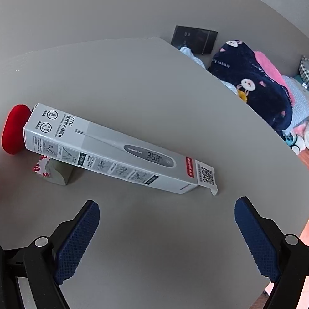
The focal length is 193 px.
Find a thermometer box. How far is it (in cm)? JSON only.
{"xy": [116, 152], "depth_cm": 13.2}
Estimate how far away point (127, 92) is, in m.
0.253
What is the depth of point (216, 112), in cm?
27.6
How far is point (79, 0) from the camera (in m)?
0.257
